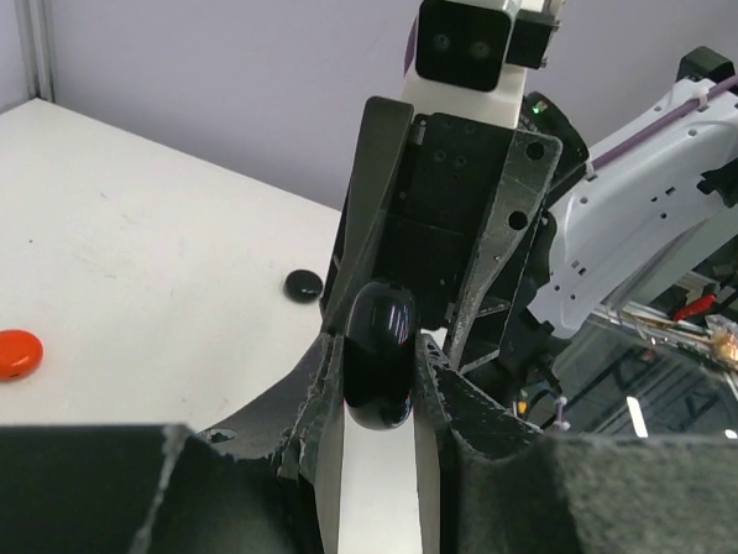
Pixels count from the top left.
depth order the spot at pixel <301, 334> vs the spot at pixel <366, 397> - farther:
The spot at pixel <301, 334>.
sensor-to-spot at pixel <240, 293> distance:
59.2 cm.
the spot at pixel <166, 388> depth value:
47.2 cm.
